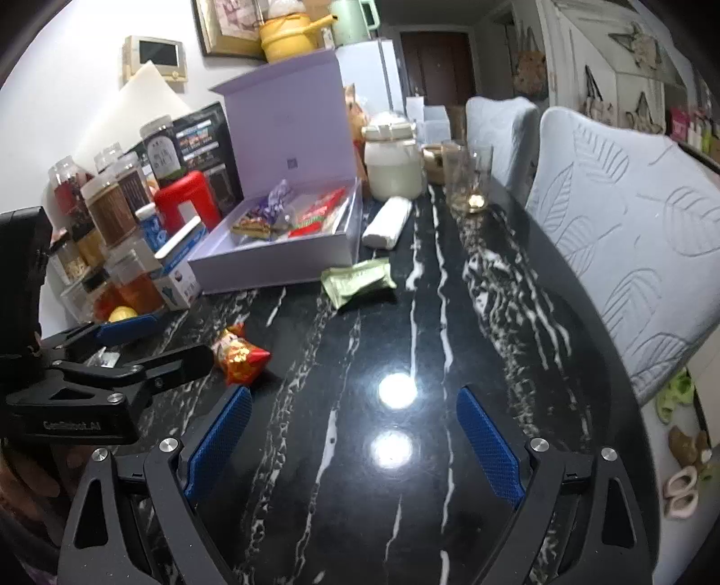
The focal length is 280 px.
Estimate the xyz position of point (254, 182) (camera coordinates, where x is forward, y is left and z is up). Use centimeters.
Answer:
(45.7, 18.8, 23.3)

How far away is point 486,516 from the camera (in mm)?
119

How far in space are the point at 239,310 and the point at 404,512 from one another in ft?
0.902

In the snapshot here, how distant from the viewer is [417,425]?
0.179 meters

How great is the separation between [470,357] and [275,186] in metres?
0.435

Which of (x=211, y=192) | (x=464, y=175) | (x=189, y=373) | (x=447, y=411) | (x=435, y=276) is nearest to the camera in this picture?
(x=189, y=373)

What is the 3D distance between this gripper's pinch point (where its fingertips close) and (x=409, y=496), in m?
0.090

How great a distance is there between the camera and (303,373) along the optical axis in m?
0.231

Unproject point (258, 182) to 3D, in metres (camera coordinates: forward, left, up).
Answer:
(0.458, 0.179, 0.232)

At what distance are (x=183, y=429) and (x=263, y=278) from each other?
0.201 metres

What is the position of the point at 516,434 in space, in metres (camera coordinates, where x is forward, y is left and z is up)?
(0.074, -0.054, -0.042)

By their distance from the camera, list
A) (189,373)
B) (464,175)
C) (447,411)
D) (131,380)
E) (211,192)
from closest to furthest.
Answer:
(131,380) < (189,373) < (447,411) < (464,175) < (211,192)

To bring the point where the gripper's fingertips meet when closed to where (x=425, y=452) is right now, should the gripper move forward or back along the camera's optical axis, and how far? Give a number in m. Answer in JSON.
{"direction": "forward", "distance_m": 0.034}

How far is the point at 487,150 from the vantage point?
0.329 m

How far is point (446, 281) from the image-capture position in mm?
288

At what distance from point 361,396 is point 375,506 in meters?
0.086

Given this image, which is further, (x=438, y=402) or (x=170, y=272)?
(x=170, y=272)

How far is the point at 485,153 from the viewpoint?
33.2 cm

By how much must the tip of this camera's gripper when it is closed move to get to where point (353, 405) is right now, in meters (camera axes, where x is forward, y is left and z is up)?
(0.071, 0.002, -0.038)

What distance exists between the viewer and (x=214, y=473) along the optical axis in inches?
2.88

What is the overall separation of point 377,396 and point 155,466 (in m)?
0.167

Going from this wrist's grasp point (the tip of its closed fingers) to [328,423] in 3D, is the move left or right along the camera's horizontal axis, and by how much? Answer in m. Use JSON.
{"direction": "left", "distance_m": 0.020}

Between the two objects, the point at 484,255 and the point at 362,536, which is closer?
the point at 362,536

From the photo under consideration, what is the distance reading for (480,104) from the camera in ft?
2.129

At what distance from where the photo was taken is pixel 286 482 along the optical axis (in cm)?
16.0

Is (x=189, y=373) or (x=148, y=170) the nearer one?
(x=189, y=373)

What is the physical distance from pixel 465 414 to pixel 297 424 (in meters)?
0.135
